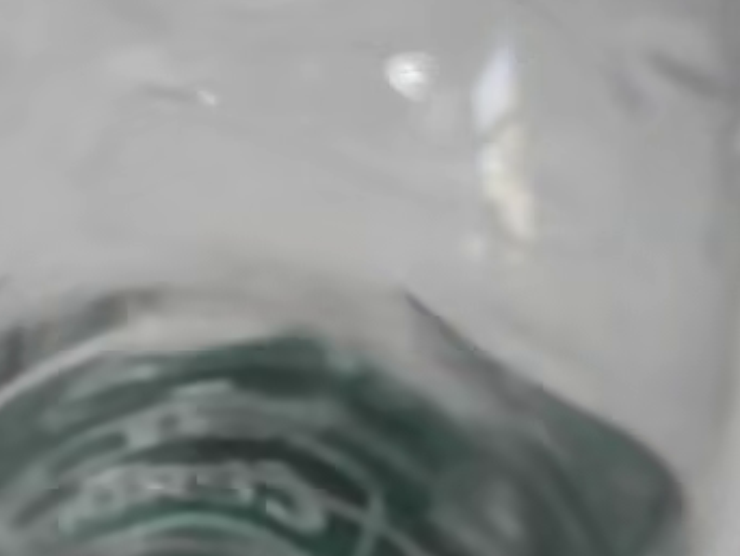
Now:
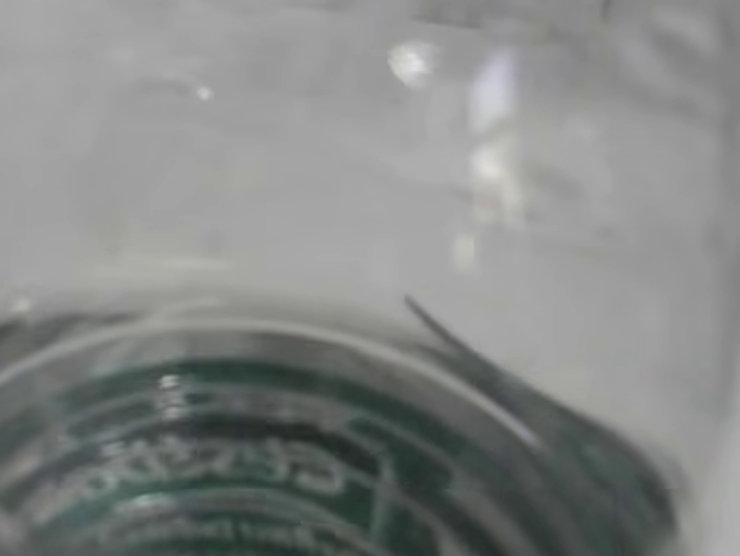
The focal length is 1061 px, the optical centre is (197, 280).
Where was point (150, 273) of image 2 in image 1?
[153, 254]
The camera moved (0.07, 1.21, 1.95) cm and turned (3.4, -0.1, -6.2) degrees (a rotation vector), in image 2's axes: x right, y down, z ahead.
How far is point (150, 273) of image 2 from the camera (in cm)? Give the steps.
Match in image 1: (153, 254)
Lens distortion: small
Corrected for the turn = (153, 254) rotated by (-3.4, 0.1, 6.2) degrees = (155, 312)
Parallax in y = 312 − 273 = 39 px
Pixels from centre = 312 − 280 = 32 px
Depth = (focal length × move down − pixels from centre × move ahead) / parallax = (1061 × 1.21 − 32 × 1.95) / 39 = (1283.81 − 62.4) / 39 = 1221.41 / 39 = 31.3 cm
